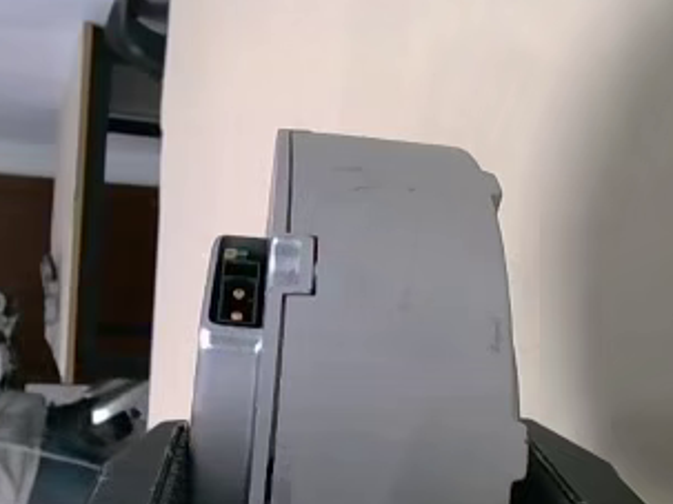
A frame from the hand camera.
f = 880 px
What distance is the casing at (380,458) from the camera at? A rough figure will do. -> Depth: 8 centimetres.
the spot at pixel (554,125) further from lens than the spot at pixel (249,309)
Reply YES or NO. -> YES
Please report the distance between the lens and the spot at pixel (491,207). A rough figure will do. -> The depth is 10 centimetres.
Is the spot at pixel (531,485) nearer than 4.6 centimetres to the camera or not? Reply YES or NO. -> NO
